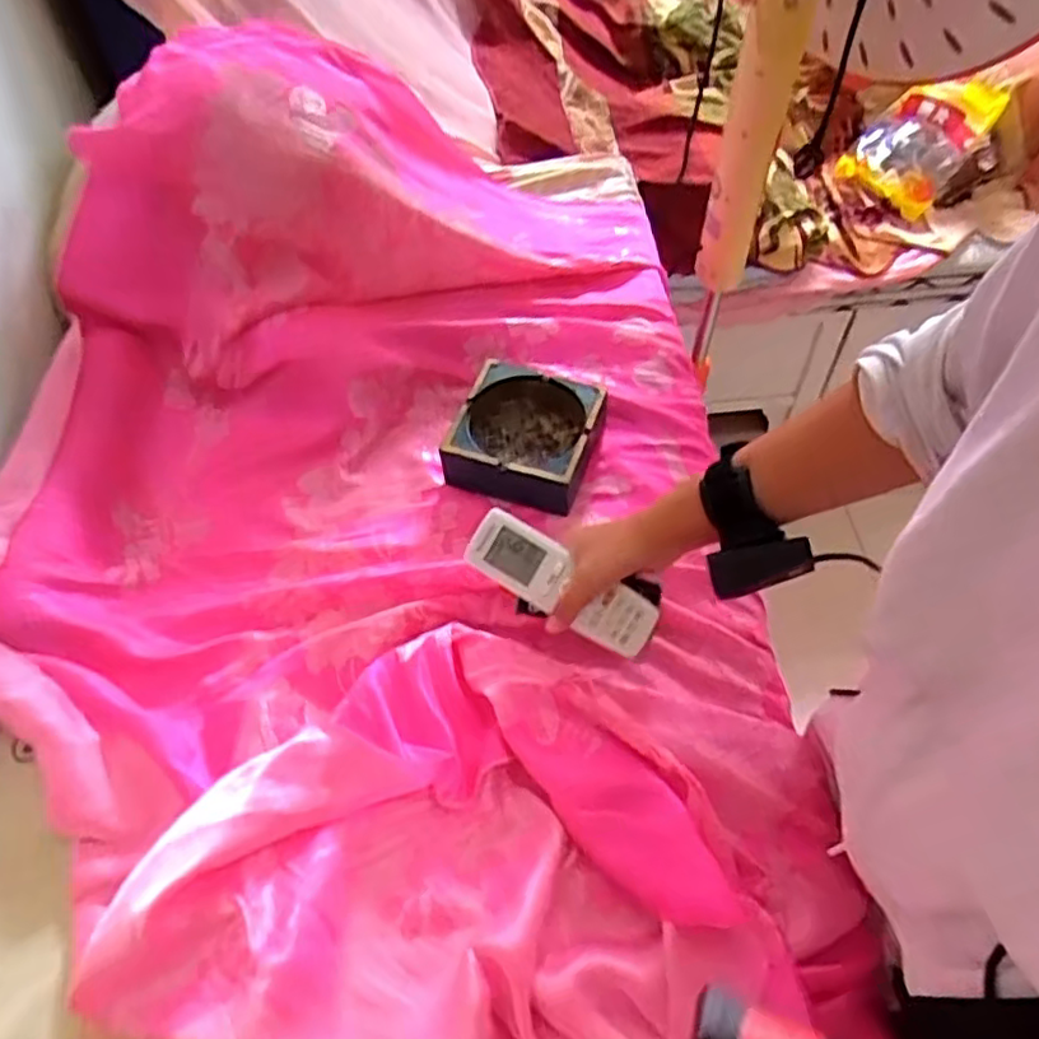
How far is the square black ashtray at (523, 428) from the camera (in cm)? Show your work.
Endpoints: (455, 418), (591, 456)
Actual size ≈ 14.9 cm
Size in pixels = √((591 - 455)² + (456 - 418)²) = 141 px
Focal length ≈ 770 px
Distance = focal length · actual size / size in pixels = 770 · 14.9 / 141 = 81.4 cm
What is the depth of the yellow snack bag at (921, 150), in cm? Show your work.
Endpoints: (848, 202), (1014, 84)
Actual size ≈ 39.9 cm
Size in pixels = √((1014 - 848)² + (202 - 84)²) = 204 px
Distance = focal length · actual size / size in pixels = 770 · 39.9 / 204 = 150.6 cm
